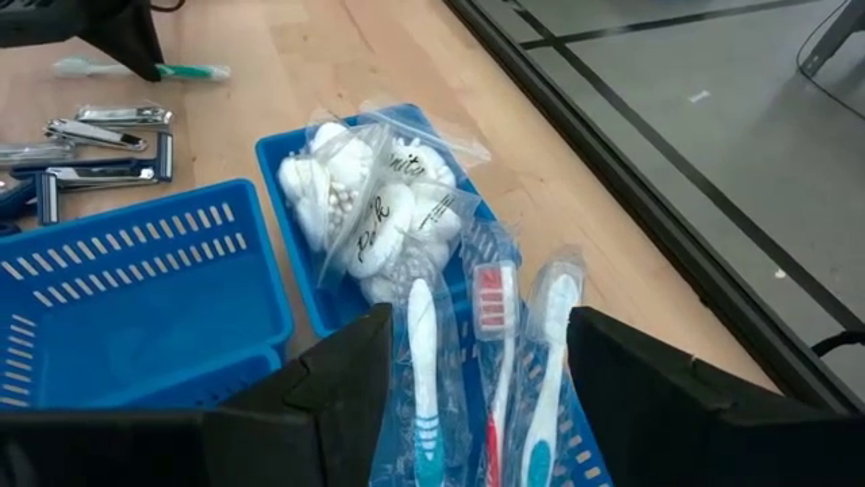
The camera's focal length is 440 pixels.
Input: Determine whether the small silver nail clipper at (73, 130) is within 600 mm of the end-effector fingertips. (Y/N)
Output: Y
